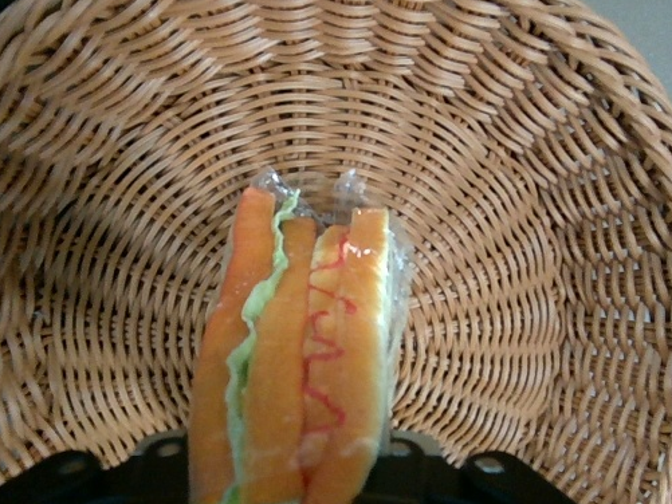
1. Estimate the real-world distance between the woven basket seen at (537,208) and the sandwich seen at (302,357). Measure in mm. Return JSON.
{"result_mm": 138}
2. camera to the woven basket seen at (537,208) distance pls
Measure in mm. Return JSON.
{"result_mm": 215}
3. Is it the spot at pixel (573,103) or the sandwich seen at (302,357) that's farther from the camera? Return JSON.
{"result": "spot at pixel (573,103)"}
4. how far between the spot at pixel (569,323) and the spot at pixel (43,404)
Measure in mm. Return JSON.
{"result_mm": 218}
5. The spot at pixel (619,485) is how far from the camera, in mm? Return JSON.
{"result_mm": 205}
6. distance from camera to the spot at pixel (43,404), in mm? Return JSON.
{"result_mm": 202}
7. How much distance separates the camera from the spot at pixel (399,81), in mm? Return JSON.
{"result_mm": 200}
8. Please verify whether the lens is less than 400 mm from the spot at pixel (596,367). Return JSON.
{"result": true}
